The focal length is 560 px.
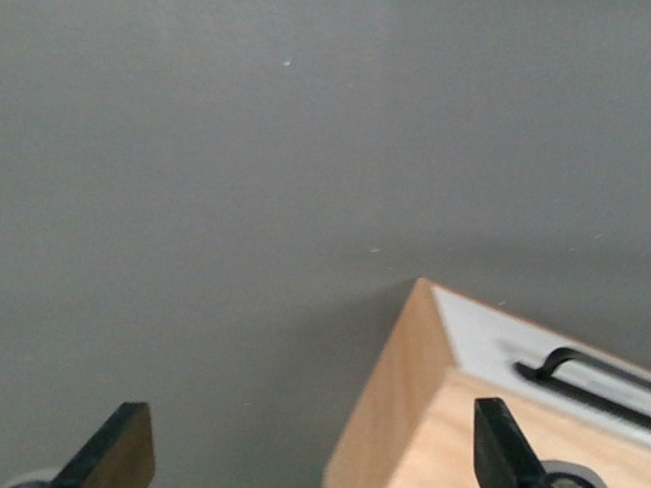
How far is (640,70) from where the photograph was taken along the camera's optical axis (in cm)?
51.4

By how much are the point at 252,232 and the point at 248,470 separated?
0.286m

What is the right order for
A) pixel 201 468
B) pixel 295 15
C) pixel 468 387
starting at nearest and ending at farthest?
pixel 468 387 → pixel 295 15 → pixel 201 468

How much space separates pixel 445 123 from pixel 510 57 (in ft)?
0.284

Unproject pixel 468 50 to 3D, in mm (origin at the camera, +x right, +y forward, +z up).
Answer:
(137, 520, 185)

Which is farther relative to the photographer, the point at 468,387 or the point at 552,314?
the point at 552,314

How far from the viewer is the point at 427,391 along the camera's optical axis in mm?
404

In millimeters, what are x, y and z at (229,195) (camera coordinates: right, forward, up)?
(-98, 571, 50)

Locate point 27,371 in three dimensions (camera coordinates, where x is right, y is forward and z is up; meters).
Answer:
(-0.335, 0.640, -0.143)

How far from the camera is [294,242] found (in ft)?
1.904

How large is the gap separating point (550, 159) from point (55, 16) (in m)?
0.504

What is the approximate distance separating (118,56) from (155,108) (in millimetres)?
60

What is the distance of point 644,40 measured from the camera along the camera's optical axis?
1.662 ft

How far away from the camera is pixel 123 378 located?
635mm

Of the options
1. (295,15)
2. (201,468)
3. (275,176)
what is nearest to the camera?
(295,15)

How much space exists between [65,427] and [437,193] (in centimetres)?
49.9

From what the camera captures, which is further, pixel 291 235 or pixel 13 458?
pixel 13 458

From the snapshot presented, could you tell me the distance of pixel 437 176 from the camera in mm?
553

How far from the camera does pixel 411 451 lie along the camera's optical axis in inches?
15.52

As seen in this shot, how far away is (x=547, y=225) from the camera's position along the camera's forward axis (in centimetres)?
55.9

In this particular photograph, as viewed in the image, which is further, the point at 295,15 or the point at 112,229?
the point at 112,229

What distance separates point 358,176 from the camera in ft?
1.832

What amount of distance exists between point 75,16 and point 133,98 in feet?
0.303
